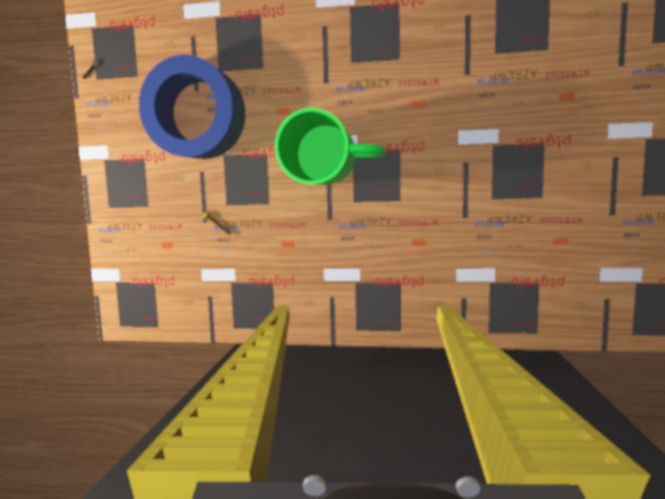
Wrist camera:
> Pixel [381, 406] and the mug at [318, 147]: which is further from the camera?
pixel [381, 406]
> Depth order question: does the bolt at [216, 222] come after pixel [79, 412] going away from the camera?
no
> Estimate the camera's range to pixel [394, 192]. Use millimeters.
around 533 millimeters
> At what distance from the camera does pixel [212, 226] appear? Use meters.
around 0.570 meters
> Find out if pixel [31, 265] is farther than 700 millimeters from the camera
yes
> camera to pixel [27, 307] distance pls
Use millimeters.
around 1392 millimeters
